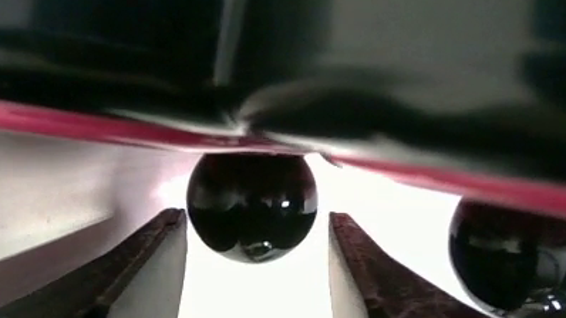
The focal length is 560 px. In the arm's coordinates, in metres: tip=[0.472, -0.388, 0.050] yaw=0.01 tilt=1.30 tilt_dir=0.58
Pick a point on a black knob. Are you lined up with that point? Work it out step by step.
Black knob: pixel (252, 203)
Going straight down, the gripper lands at: (157, 208)
Error right in the picture ≈ -0.017 m (as if seen from straight overhead; perspective puts the point's pixel right of the landing spot)
Error up in the picture ≈ 0.013 m
Picture right, in the arm's axes = (cos(yaw), sin(yaw)) = (cos(0.01), sin(0.01)) = (1.000, 0.010)
Picture up, in the arm's axes = (-sin(yaw), cos(yaw)) = (-0.010, 1.000)
Move = error right · picture right + error up · picture up = -0.017 · (1.000, 0.010) + 0.013 · (-0.010, 1.000) = (-0.017, 0.013) m
Goal = tip + move = (0.472, -0.388) + (-0.017, 0.013) = (0.455, -0.375) m
Distance to move = √((-0.017)² + 0.013²) = 0.021 m
Lined up (within 0.02 m)? 0.021 ≥ 0.02, so no
